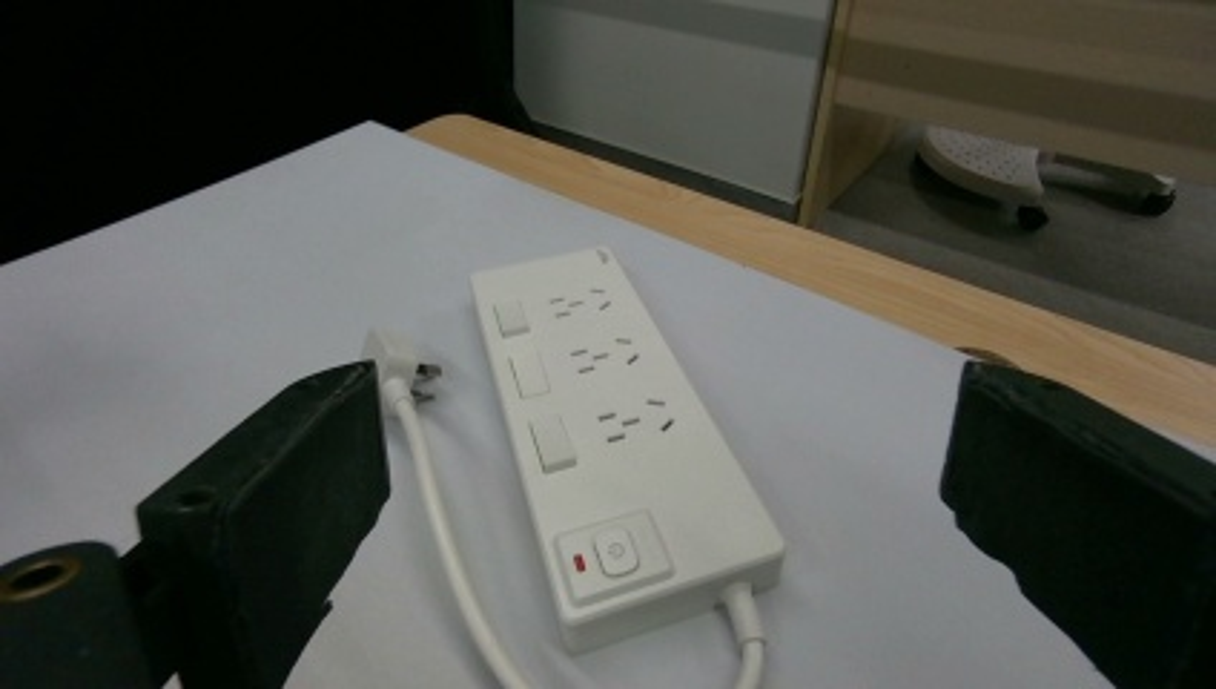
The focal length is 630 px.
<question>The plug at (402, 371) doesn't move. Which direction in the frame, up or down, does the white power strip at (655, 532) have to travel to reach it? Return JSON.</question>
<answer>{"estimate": "up"}</answer>
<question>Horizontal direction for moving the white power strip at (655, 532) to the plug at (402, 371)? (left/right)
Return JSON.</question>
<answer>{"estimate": "left"}</answer>
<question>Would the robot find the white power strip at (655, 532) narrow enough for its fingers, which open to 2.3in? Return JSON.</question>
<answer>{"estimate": false}</answer>
